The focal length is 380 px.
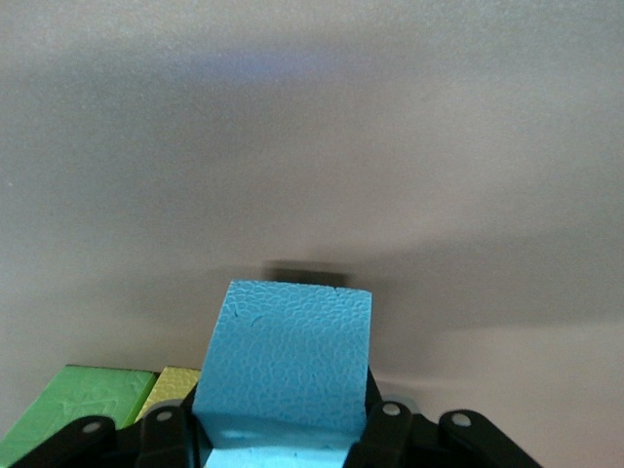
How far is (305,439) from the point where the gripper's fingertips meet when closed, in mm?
47

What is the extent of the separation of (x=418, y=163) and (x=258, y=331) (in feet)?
0.287

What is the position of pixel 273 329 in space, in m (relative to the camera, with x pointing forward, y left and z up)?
(0.137, 0.015, -0.034)

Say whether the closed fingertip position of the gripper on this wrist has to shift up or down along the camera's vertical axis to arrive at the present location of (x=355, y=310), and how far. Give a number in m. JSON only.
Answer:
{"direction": "up", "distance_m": 0.031}

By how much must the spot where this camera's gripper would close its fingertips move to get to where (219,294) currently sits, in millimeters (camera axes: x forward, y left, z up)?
(25, 36, 30)

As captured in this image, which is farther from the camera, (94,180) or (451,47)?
(94,180)

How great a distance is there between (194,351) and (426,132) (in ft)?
0.549

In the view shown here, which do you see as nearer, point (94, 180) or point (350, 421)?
point (350, 421)

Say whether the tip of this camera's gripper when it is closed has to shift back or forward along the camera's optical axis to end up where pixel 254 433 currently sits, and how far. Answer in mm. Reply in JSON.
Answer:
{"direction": "back", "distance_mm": 45}

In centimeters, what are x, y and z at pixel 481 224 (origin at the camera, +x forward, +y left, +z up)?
(15.5, -6.9, 0.4)

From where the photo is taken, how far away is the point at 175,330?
0.205 metres

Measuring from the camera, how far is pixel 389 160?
0.146 metres

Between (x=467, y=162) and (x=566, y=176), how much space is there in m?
0.038

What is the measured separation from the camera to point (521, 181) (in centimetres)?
14.4

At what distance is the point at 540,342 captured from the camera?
0.182 metres

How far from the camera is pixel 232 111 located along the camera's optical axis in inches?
5.64

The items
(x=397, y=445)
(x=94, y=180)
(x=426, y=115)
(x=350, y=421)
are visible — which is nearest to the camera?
(x=397, y=445)

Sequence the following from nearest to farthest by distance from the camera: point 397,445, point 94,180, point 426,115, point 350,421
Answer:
point 397,445
point 350,421
point 426,115
point 94,180

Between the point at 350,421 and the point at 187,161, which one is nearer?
the point at 350,421

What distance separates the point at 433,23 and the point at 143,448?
0.150 m

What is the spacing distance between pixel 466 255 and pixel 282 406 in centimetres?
9.9

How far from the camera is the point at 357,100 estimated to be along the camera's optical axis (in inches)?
5.37

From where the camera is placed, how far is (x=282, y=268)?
17.7 cm

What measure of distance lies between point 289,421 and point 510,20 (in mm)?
143

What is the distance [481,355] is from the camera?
0.624 ft

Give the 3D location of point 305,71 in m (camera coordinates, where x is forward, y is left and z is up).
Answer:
(0.133, 0.003, 0.058)

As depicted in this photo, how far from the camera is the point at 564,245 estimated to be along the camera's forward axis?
15.5 cm
